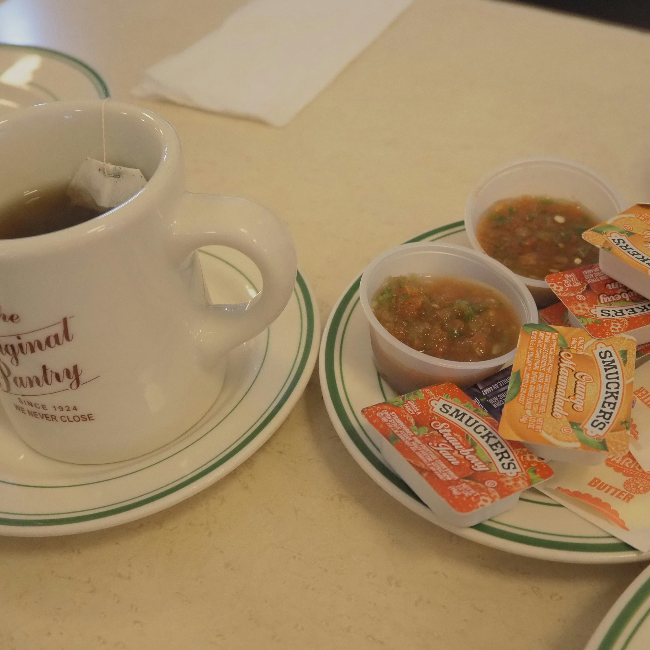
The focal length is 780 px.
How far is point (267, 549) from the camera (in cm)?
25.4
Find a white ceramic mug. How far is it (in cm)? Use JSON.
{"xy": [92, 282], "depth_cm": 21.3}
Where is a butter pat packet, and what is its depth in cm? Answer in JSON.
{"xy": [635, 496], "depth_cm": 24.2}
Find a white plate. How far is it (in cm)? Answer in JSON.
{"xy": [533, 506], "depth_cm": 24.2}
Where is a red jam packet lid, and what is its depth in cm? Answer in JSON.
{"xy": [452, 453], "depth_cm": 23.9}
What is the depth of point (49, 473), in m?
0.255
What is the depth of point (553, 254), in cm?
33.3
